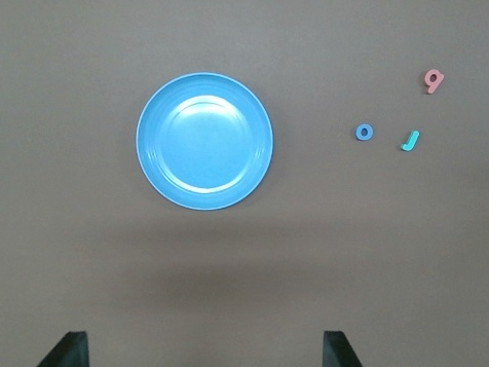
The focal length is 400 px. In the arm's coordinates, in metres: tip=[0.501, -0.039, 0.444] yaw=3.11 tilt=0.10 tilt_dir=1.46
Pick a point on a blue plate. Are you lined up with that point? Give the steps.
Blue plate: pixel (204, 141)
Going straight down, the gripper lands at: (227, 175)
Offset right in the image: about -0.033 m
Offset up in the image: about 0.052 m
Image right, in the arm's axes = (cos(yaw), sin(yaw)) = (cos(3.11), sin(3.11)) = (-1.000, 0.032)
Image up, in the arm's axes = (-sin(yaw), cos(yaw)) = (-0.032, -1.000)
Move = offset right * image right + offset up * image up = -0.033 * (-1.000, 0.032) + 0.052 * (-0.032, -1.000) = (0.031, -0.053) m
New position = tip + move = (0.501, -0.039) + (0.031, -0.053) = (0.532, -0.092) m
Distance to move = sqrt(0.031^2 + (-0.053)^2) = 0.061 m
Lined up (within 0.02 m)? 0.061 >= 0.02, so no
